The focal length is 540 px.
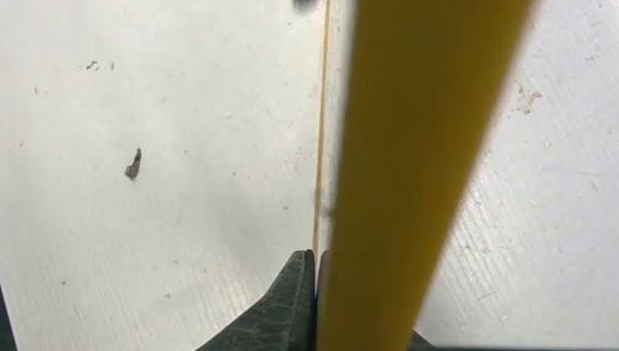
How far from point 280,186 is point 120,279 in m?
0.116

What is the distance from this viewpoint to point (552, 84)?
0.303 m

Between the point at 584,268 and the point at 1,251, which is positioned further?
the point at 1,251

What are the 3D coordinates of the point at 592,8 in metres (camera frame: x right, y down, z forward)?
(0.165, -0.097, 0.307)

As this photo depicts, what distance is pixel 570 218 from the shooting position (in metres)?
0.286

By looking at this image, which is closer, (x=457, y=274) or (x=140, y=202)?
(x=457, y=274)

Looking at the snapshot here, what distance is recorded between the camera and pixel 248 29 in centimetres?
35.3

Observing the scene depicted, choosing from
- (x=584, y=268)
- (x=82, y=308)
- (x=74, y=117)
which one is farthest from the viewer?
(x=74, y=117)

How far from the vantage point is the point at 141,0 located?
37.6 cm

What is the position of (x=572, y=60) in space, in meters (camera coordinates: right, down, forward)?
(0.152, -0.066, 0.303)

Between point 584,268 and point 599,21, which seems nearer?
point 584,268

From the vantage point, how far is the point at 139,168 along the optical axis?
1.147ft

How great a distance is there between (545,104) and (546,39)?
4.0cm

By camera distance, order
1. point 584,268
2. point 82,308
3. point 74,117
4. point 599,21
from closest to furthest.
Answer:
point 584,268
point 599,21
point 82,308
point 74,117

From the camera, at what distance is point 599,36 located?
0.303m

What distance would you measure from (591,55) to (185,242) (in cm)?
26.4

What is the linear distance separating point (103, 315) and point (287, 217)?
13.1cm

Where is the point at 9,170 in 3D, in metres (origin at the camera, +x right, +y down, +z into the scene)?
(-0.203, -0.003, 0.371)

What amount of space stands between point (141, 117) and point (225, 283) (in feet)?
0.406

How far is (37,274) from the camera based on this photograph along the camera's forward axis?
13.79 inches

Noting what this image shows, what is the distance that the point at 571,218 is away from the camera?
286 mm

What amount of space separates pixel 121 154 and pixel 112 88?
1.86 inches

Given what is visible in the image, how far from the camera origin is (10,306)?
1.149ft
